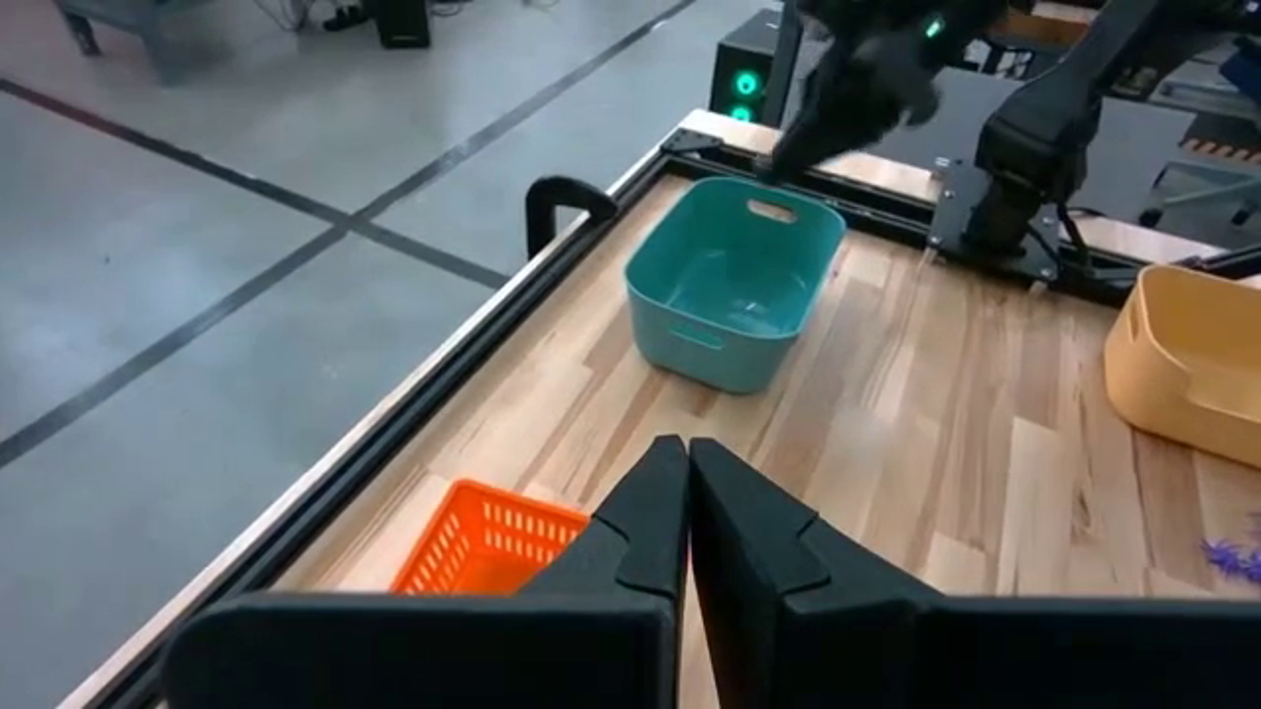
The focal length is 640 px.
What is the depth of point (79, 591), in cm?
124.9
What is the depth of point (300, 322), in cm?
182.5
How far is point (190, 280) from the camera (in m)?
1.932
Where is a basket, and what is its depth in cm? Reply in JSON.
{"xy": [730, 264], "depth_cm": 63.9}
